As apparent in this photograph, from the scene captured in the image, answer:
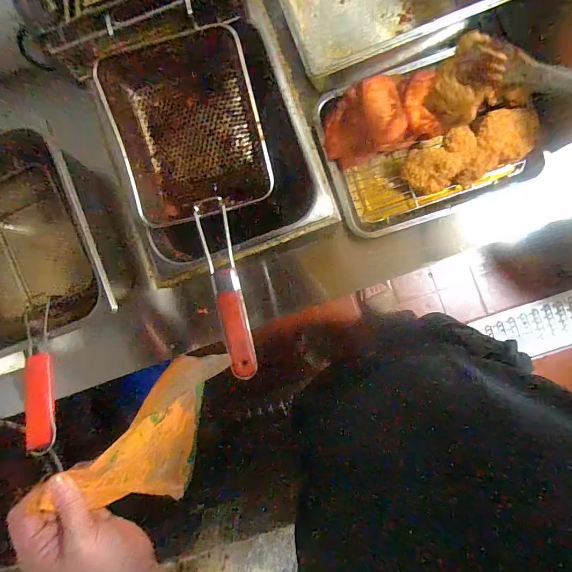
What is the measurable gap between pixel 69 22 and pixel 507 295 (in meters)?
1.57

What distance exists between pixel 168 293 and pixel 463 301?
1.18 metres

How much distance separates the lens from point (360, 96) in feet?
1.94

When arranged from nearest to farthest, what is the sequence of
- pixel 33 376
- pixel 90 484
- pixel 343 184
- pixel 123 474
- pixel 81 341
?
pixel 90 484 < pixel 123 474 < pixel 33 376 < pixel 343 184 < pixel 81 341

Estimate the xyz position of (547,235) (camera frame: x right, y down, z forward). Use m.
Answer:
(0.931, -0.179, 1.334)

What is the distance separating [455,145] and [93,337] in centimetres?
75.2

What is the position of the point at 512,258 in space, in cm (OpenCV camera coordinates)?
(86.0, -10.5, 142.6)

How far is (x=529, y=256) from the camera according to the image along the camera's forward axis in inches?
54.98

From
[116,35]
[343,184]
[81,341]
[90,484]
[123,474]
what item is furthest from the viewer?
[81,341]

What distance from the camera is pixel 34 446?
0.48 meters

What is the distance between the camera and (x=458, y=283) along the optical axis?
4.922 ft

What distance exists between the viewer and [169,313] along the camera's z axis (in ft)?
2.86

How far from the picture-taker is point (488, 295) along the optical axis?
1.49 m

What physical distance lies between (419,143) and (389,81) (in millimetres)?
119

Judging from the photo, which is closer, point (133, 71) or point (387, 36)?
point (133, 71)

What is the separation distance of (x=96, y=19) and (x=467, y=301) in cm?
147.5

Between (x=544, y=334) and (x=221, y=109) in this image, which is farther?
(x=544, y=334)

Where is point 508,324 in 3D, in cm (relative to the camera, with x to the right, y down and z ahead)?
(85.9, 14.8, 144.3)

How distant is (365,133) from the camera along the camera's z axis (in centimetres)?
60.7

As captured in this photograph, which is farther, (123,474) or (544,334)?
(544,334)

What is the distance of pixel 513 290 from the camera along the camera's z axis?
146.9 centimetres

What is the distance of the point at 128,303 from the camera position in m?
0.80

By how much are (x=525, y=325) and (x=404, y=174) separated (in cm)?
111.2
